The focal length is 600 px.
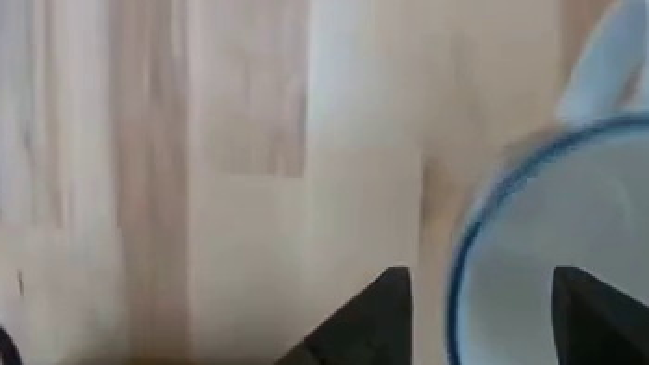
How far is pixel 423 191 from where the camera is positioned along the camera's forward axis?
219 mm

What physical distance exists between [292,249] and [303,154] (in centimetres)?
3.5

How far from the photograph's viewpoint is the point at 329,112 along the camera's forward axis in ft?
0.718

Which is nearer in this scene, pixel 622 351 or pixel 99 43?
pixel 622 351

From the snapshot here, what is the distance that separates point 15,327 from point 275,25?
0.148 m

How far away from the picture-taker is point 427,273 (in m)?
0.223

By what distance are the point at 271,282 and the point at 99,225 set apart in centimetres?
6.6

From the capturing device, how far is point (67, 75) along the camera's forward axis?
0.227m

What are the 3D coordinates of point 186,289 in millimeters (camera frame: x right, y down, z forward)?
(-50, 40, 233)

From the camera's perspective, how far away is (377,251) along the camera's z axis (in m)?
0.224

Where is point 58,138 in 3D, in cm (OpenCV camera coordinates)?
(-9.3, -1.6, 23.2)

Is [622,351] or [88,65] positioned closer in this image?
[622,351]

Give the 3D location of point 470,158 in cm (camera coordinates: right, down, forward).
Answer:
(5.3, -0.9, 21.4)

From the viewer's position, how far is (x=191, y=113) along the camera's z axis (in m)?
0.225

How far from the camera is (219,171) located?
0.227m

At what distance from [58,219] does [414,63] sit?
14.1 centimetres

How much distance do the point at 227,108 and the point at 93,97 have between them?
0.046 meters

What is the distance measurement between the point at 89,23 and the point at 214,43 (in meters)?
0.042

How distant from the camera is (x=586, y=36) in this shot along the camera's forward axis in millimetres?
202

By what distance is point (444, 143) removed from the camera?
0.215m
